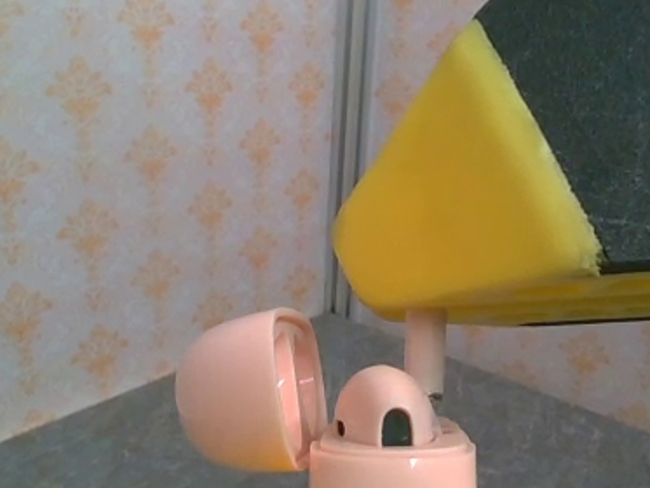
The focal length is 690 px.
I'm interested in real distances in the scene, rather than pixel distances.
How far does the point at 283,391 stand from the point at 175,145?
64.8 cm

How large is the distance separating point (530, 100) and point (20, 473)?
580 mm

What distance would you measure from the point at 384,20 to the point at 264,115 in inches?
7.47

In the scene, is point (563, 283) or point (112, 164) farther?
point (112, 164)

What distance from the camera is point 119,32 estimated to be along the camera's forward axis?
2.084 feet

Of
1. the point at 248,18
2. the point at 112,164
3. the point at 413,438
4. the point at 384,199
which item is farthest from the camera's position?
the point at 248,18

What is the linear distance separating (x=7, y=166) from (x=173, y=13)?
21.1 centimetres

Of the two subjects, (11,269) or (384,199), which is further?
(11,269)

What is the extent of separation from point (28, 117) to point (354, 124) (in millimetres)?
388

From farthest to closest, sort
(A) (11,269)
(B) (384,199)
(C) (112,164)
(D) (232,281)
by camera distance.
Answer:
(D) (232,281) > (C) (112,164) > (A) (11,269) > (B) (384,199)

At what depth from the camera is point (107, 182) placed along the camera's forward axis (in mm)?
659

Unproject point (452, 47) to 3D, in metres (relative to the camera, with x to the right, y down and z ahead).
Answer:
(0.016, -0.025, 0.087)

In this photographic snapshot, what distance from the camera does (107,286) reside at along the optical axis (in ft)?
2.232

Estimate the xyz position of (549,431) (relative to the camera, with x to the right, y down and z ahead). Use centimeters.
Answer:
(21.7, 18.1, 63.7)

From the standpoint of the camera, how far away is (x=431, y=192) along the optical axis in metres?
0.092

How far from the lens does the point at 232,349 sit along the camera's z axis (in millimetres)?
82

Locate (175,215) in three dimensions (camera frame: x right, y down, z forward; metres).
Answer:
(-0.152, -0.028, 0.723)

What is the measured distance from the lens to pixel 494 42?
0.084m

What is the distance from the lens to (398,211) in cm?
9.7

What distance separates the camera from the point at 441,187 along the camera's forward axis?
3.56 inches

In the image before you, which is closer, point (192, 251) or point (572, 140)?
point (572, 140)

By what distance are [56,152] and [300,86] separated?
1.001 ft

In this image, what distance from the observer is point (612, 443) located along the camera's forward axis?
0.619 m
